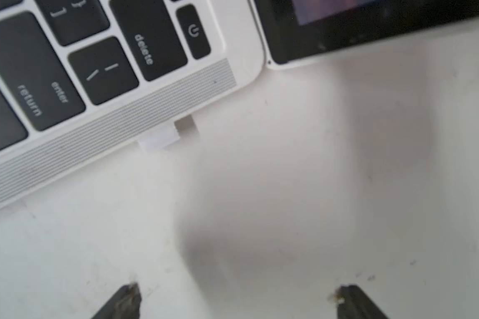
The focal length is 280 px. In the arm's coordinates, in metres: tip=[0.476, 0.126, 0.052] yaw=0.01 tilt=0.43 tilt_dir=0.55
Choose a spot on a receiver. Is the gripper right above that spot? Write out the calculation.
Receiver: pixel (162, 139)
Spot straight below the gripper: (211, 236)
Offset right in the image ≈ -0.021 m
Offset up in the image ≈ 0.046 m
Image right, in the arm's axes = (cos(yaw), sin(yaw)) = (cos(0.01), sin(0.01)) = (1.000, 0.010)
Image up, in the arm's axes = (-sin(yaw), cos(yaw)) = (-0.010, 1.000)
Move = offset right × image right + offset up × image up = -0.021 × (1.000, 0.010) + 0.046 × (-0.010, 1.000) = (-0.021, 0.046) m
Target = tip + move = (0.476, 0.126) + (-0.021, 0.046) = (0.455, 0.172) m
Length of the move = √((-0.021)² + 0.046²) = 0.051 m
Lined up (within 0.02 m)? 0.051 ≥ 0.02, so no
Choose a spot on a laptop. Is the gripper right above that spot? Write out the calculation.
Laptop: pixel (35, 35)
Spot straight below the gripper: (211, 236)
Offset right in the image ≈ -0.057 m
Offset up in the image ≈ 0.080 m
Image right, in the arm's axes = (cos(yaw), sin(yaw)) = (cos(0.01), sin(0.01)) = (1.000, 0.010)
Image up, in the arm's axes = (-sin(yaw), cos(yaw)) = (-0.010, 1.000)
Move = offset right × image right + offset up × image up = -0.057 × (1.000, 0.010) + 0.080 × (-0.010, 1.000) = (-0.058, 0.079) m
Target = tip + move = (0.476, 0.126) + (-0.058, 0.079) = (0.418, 0.205) m
Length of the move = √((-0.058)² + 0.079²) = 0.098 m
Lined up (within 0.02 m)? 0.098 ≥ 0.02, so no
